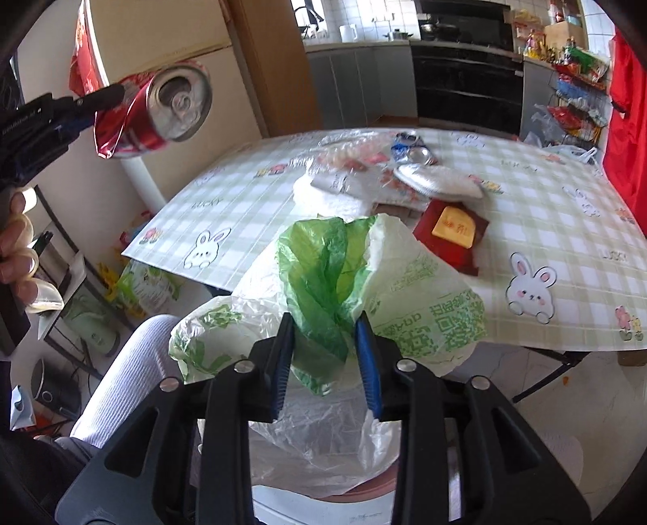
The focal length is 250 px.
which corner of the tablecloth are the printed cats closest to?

No cats, the printed animals are rabbits.

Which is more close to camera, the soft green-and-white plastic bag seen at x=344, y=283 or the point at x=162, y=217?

The soft green-and-white plastic bag seen at x=344, y=283

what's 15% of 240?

It's 36.

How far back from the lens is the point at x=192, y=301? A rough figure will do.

~100 centimetres

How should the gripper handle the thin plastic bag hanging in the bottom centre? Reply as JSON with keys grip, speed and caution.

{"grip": "pinch several gathered layers gently", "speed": "slow", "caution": "thin film can tear or snag on the jaws"}

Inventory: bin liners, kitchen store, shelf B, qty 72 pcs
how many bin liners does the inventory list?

The inventory lists 72 pcs of bin liners.

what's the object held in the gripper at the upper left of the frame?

It's a crushed red drink can with its silver end facing the camera.

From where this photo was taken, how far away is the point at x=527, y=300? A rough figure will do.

~21 centimetres

